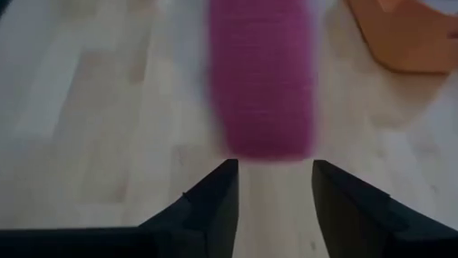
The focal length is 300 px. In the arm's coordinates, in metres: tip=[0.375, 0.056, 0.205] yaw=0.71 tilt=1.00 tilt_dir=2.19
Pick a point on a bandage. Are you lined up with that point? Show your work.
Bandage: at (259, 64)
Going straight down, the gripper lands at: (277, 170)
Offset right in the image ≈ -0.011 m
Offset up in the image ≈ 0.020 m
Image right, in the arm's axes = (cos(yaw), sin(yaw)) = (cos(0.71), sin(0.71)) = (0.758, 0.652)
Image up, in the arm's axes = (-sin(yaw), cos(yaw)) = (-0.652, 0.758)
Move = offset right · image right + offset up · image up = -0.011 · (0.758, 0.652) + 0.020 · (-0.652, 0.758) = (-0.021, 0.008) m
New position = tip + move = (0.375, 0.056) + (-0.021, 0.008) = (0.354, 0.064) m
Distance to move = √((-0.021)² + 0.008²) = 0.022 m
Lined up (within 0.02 m)? 0.022 ≥ 0.02, so no
